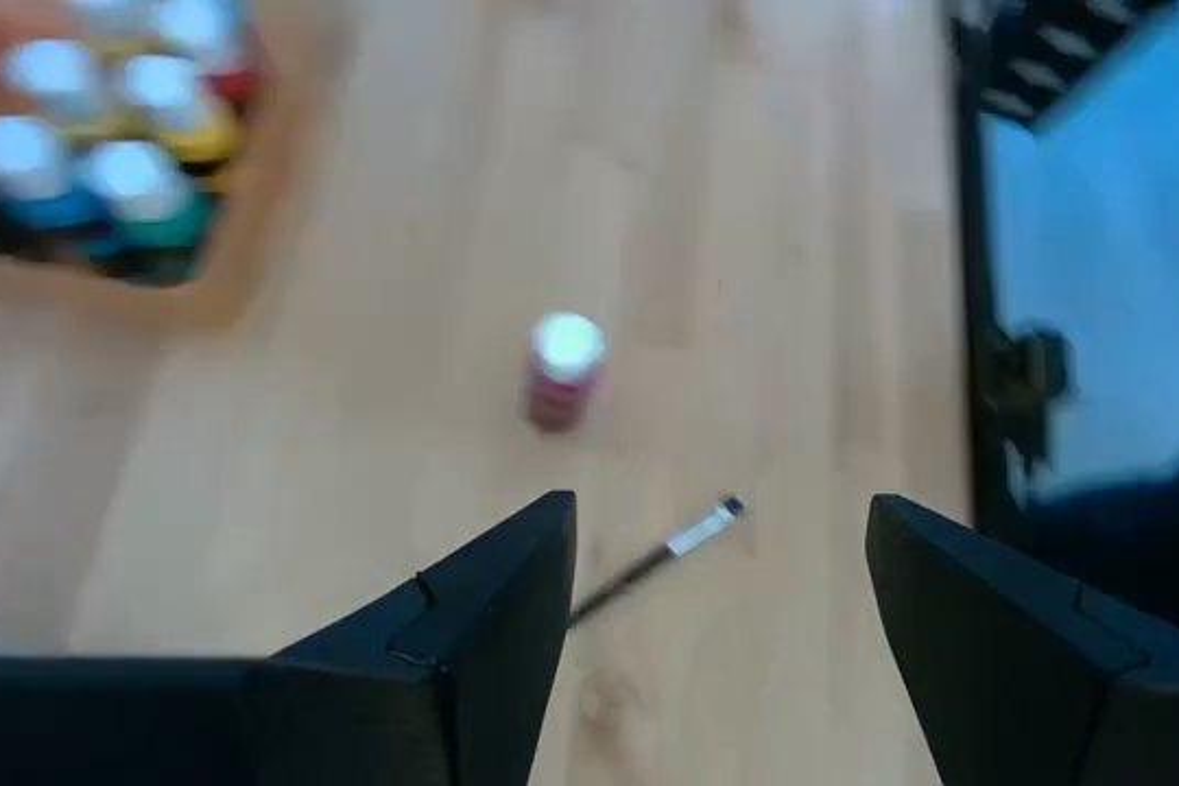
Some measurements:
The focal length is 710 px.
Would it be wrong to deny that the white cap at (568,337) is to the right of the bottle at (160,210), from the camera's perspective?
yes
Starting at the white cap at (568,337) and applying the offset to the bottle at (160,210) twice, on which side of the bottle at (160,210) do you land, right or left?
left
If rows were numbered upward starting from the bottom edge, which of the bottle at (160,210) or the white cap at (568,337) would be in a higher-numbered row?
the bottle
